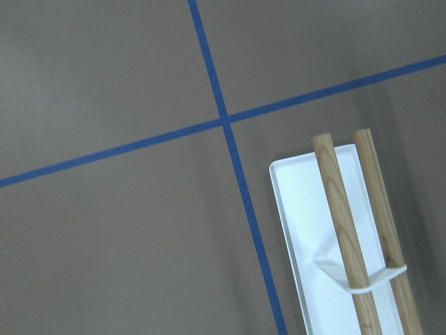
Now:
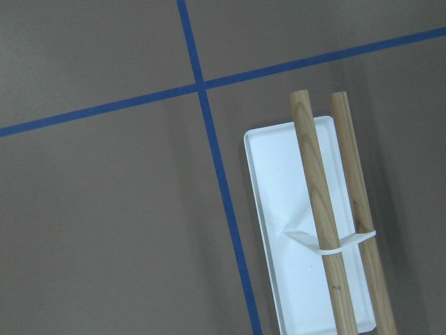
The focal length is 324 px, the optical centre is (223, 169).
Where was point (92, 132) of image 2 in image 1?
[125, 168]
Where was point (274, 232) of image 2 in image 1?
[303, 261]
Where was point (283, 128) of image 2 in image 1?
[308, 157]
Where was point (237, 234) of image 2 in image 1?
[266, 263]
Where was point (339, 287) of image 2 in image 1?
[370, 326]
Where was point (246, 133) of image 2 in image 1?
[271, 164]
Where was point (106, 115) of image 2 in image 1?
[137, 152]
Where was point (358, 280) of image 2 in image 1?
[391, 307]
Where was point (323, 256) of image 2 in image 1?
[353, 295]
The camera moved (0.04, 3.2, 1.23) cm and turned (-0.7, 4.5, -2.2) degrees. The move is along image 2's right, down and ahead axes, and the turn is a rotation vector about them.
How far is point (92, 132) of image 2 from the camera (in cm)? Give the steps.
Match in image 1: (125, 168)
Lens distortion: small
Without the rotation = (125, 168) rotated by (0.7, -4.5, 2.2) degrees = (97, 160)
Shift in y = 160 − 132 = 28 px
Pixels from centre = 160 − 169 = -9 px
Depth = (focal length × move down − pixels from centre × move ahead) / shift = (324 × 3.2 − (-9) × 1.23) / 28 = (1036.8 − (-11.07)) / 28 = 1047.87 / 28 = 37.4 cm
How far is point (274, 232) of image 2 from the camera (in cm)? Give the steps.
Match in image 1: (303, 261)
Lens distortion: small
Without the rotation = (303, 261) rotated by (0.7, -4.5, 2.2) degrees = (273, 258)
Shift in y = 258 − 232 = 26 px
Pixels from centre = 258 − 169 = 89 px
Depth = (focal length × move down − pixels from centre × move ahead) / shift = (324 × 3.2 − 89 × 1.23) / 26 = (1036.8 − 109.47) / 26 = 927.33 / 26 = 35.7 cm
